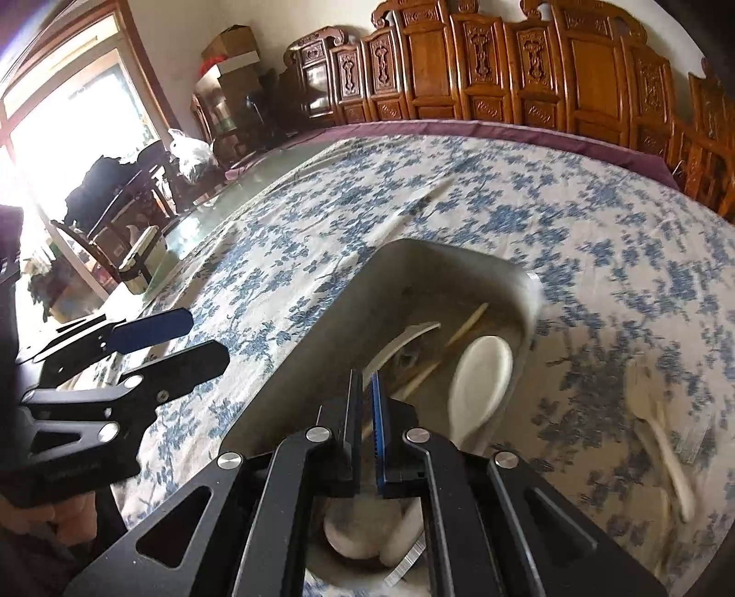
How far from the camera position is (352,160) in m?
0.518

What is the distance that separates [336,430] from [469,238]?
249mm

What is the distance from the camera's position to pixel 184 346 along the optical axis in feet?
0.953

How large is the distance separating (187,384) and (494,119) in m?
1.261

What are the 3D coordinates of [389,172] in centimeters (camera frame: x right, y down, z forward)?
(3.9, -22.8, 43.0)

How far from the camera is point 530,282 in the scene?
15.5cm

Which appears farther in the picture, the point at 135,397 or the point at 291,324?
the point at 291,324

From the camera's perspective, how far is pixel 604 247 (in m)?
0.215

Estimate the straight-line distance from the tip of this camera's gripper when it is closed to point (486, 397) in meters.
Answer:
0.078

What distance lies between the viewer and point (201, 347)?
0.110m

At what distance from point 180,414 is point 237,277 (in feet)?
0.633

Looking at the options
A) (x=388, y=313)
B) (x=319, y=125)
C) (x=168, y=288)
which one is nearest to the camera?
(x=388, y=313)

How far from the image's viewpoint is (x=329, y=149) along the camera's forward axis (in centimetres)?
61.2

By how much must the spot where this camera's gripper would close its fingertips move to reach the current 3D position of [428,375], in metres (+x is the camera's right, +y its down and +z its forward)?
(0.043, 0.009, 0.061)

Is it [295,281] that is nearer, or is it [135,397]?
[135,397]

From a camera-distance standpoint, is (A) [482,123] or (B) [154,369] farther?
(A) [482,123]

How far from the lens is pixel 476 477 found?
0.065m

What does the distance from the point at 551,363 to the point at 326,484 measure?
0.579 ft

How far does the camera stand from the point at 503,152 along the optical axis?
1.301 feet

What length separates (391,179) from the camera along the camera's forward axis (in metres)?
0.411

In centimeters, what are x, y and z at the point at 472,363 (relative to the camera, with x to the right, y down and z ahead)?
(6.7, 3.3, 16.7)

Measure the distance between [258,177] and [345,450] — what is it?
0.748 meters

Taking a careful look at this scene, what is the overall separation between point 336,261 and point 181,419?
235 millimetres

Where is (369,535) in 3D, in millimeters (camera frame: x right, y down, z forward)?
(2, 120, 116)

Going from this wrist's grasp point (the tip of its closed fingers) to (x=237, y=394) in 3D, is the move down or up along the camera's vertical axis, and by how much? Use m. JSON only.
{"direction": "down", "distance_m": 0.038}

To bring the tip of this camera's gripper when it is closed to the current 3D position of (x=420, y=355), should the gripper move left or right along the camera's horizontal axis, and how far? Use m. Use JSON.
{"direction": "right", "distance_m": 0.039}

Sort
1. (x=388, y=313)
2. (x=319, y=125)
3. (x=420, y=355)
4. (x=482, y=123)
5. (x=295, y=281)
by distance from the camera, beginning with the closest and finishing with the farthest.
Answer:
1. (x=420, y=355)
2. (x=388, y=313)
3. (x=295, y=281)
4. (x=482, y=123)
5. (x=319, y=125)
